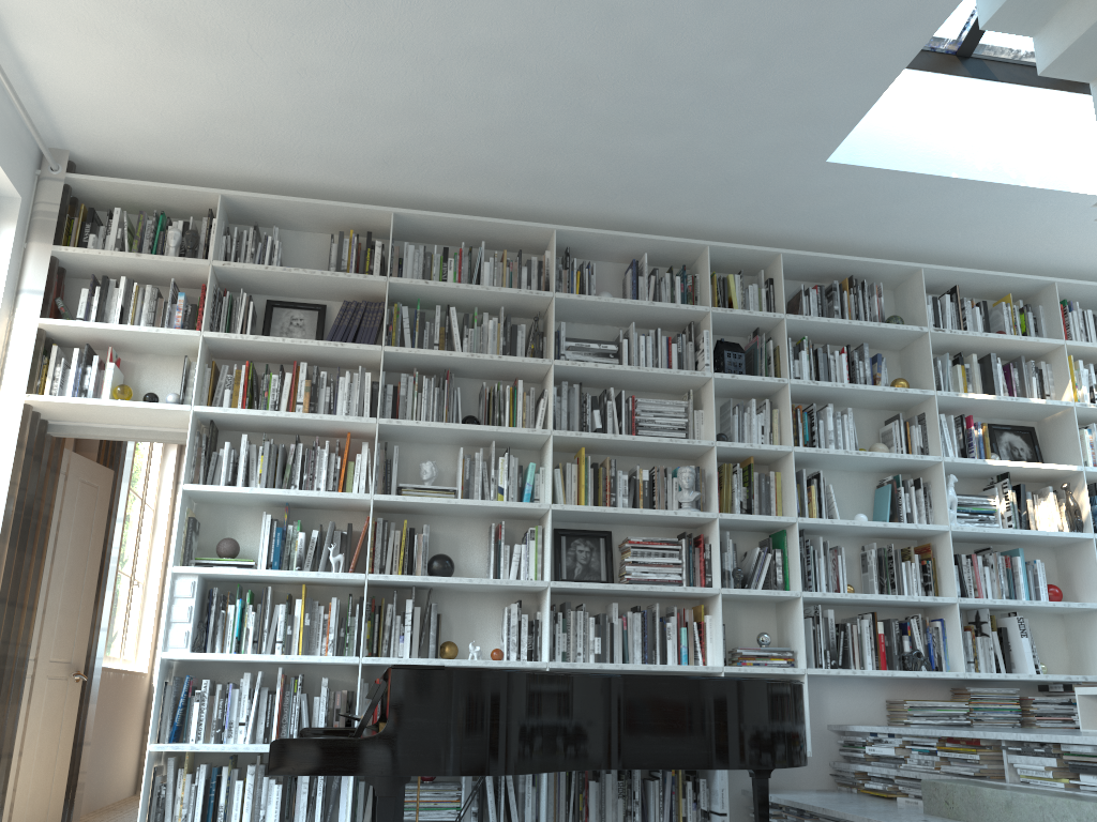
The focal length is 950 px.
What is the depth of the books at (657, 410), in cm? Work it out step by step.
Edges: (635, 409), (685, 410)
Real span ≈ 26.3 cm
Span in the image = √((685 − 635)² + (410 − 409)²) = 50 px
Distance from the camera = focal length × real span ÷ span in the image = 950 × 26.3 ÷ 50 = 499.7 cm
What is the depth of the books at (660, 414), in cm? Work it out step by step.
Edges: (635, 413), (685, 414)
Real span ≈ 26.4 cm
Span in the image = √((685 − 635)² + (414 − 413)²) = 50 px
Distance from the camera = focal length × real span ÷ span in the image = 950 × 26.4 ÷ 50 = 501.6 cm
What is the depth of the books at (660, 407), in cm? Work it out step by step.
Edges: (635, 407), (686, 408)
Real span ≈ 26.7 cm
Span in the image = √((686 − 635)² + (408 − 407)²) = 51 px
Distance from the camera = focal length × real span ÷ span in the image = 950 × 26.7 ÷ 51 = 497.4 cm
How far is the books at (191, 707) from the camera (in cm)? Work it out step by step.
Edges: (195, 678), (188, 743)
Real span ≈ 28.7 cm
Span in the image = √((195 − 188)² + (743 − 678)²) = 65 px
Distance from the camera = focal length × real span ÷ span in the image = 950 × 28.7 ÷ 65 = 419.5 cm
